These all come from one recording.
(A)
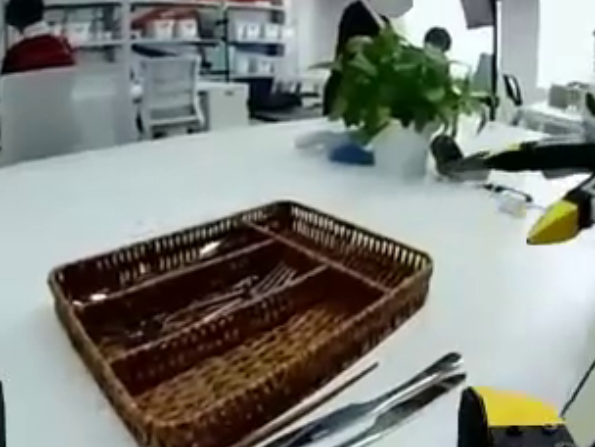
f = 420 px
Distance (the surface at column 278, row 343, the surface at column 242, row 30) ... 208.3 inches.
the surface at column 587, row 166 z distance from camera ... 13.2 inches.
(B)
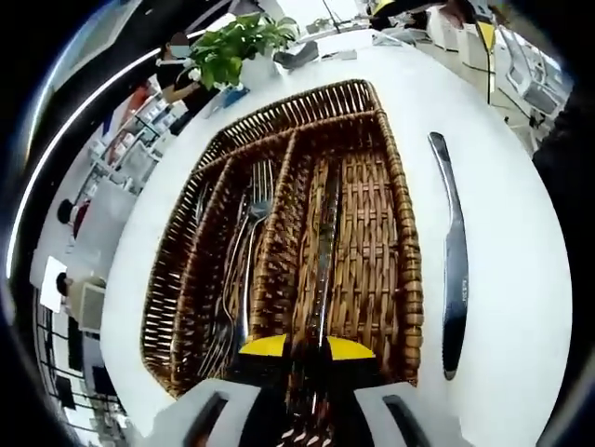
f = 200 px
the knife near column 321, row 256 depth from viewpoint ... 6.0 inches.
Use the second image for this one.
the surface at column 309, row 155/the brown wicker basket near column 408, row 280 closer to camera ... The brown wicker basket near column 408, row 280.
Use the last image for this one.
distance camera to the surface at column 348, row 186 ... 6.7 inches.
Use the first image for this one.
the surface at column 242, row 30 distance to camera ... 194.1 inches.
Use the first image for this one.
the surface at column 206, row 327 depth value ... 13.4 inches.
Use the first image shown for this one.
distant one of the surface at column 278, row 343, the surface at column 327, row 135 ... The surface at column 327, row 135.
